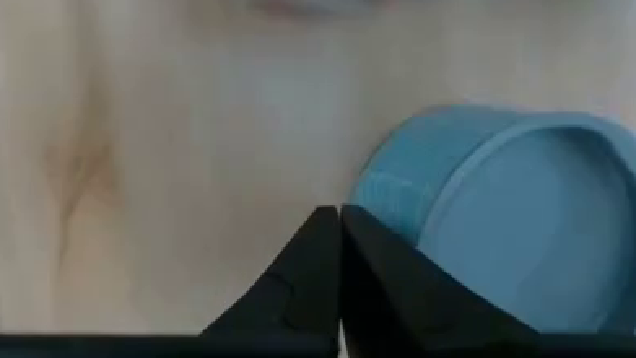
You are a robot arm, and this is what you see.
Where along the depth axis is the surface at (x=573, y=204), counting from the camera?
About 12.0cm
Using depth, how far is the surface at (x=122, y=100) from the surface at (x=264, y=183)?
About 4.8cm
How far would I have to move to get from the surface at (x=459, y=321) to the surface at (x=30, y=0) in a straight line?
About 13.1cm
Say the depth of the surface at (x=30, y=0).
About 13.1cm
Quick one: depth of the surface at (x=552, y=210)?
About 12.0cm
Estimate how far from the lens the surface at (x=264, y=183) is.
About 16.1cm
